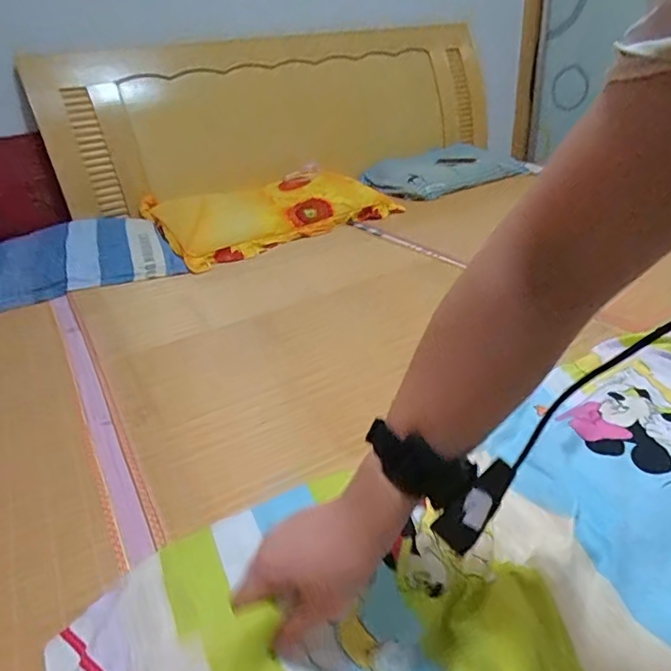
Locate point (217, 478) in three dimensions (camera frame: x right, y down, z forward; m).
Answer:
(-0.159, 0.193, 0.658)

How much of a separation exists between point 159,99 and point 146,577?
190.7 cm

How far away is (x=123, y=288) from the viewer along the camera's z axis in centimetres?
129.5

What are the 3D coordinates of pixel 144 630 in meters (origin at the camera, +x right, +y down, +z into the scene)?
(-0.171, 0.265, 0.440)

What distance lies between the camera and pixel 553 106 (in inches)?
92.68

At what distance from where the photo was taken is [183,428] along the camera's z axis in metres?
0.76

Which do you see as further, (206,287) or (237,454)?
(206,287)

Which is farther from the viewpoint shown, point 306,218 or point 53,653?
point 306,218

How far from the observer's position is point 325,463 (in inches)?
26.56

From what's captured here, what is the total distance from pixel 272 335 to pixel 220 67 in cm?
146.1

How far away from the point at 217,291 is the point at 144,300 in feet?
0.57

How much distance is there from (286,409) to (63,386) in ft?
2.51

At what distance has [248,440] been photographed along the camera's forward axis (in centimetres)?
72.7

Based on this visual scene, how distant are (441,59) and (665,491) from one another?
7.014ft

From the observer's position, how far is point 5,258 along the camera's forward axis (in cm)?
134.3

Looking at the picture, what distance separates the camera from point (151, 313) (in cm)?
115.2

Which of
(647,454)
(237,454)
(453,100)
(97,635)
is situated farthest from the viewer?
(453,100)

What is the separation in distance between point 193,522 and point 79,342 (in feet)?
2.12

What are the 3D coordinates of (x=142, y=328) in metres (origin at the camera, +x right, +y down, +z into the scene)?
(-0.425, -0.015, 1.078)

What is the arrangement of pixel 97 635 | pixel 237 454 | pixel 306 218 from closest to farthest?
1. pixel 97 635
2. pixel 237 454
3. pixel 306 218

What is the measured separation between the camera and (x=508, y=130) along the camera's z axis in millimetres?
2307

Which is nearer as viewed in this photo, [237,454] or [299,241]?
[237,454]

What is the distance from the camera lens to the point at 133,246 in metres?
1.45
